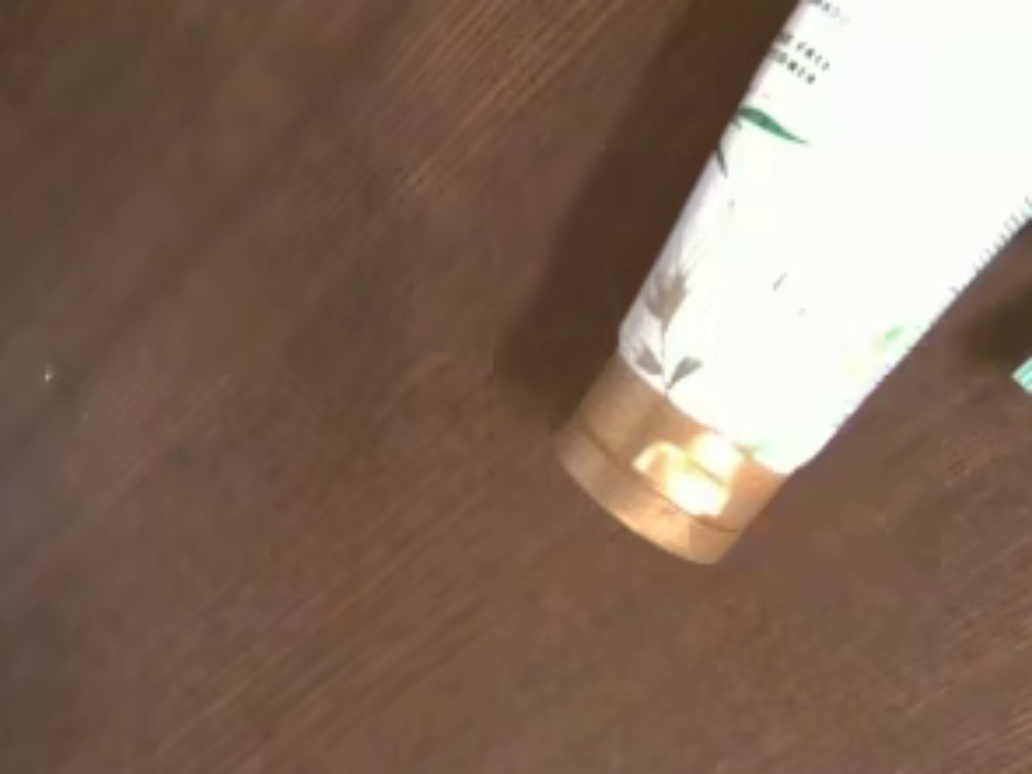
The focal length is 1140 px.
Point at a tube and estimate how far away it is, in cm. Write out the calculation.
Pixel: (956, 71)
Edge pixels: (740, 109), (985, 265)
Size in pixels = √((985 - 740)² + (265 - 109)²) = 290 px
True size ≈ 5.8 cm
Depth = focal length × true size / size in pixels = 1140 × 5.8 / 290 = 22.8 cm
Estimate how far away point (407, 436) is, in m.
0.315
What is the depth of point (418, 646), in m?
0.322
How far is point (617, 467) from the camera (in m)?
0.242
